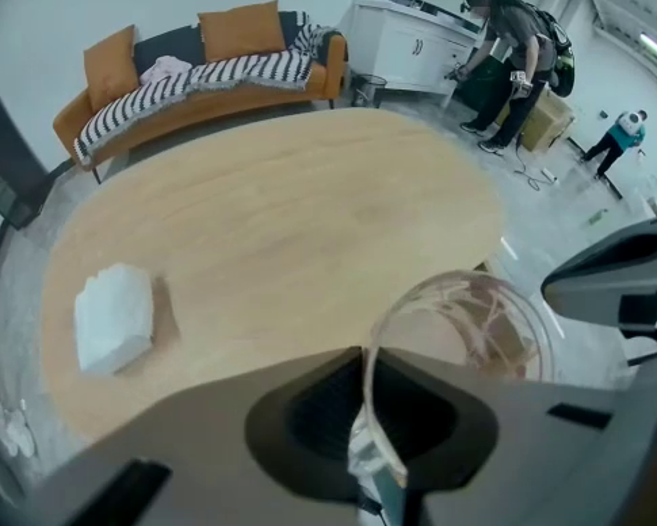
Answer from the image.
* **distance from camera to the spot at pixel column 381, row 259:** 27.4 cm
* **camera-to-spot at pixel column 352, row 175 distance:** 34.4 cm
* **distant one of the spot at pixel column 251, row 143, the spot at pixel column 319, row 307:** the spot at pixel column 251, row 143
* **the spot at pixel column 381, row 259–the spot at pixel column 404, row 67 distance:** 177.8 cm
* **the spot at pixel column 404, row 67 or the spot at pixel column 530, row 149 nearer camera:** the spot at pixel column 404, row 67
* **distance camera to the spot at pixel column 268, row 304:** 24.5 cm
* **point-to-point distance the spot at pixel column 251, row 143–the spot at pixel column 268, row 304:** 33.3 cm
